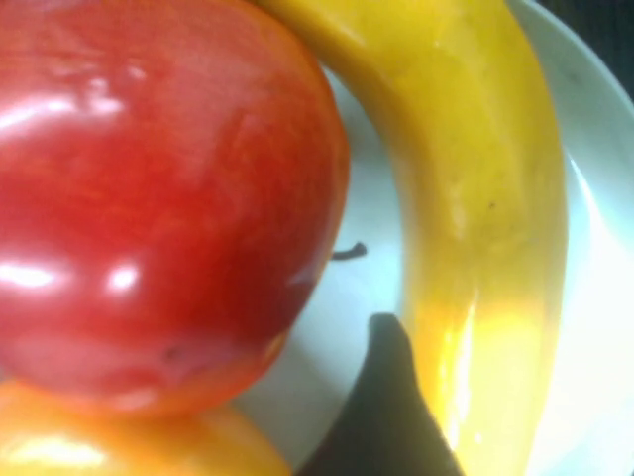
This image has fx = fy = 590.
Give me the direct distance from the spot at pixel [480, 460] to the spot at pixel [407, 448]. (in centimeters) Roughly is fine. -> 7 cm.
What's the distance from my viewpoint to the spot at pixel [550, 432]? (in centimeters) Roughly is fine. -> 16 cm.
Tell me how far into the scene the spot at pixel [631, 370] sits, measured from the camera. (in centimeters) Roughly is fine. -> 16 cm.
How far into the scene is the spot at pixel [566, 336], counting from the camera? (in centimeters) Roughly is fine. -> 16 cm.
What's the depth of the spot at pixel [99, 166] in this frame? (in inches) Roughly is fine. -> 3 in.
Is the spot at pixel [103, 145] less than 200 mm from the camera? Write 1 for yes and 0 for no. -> 1
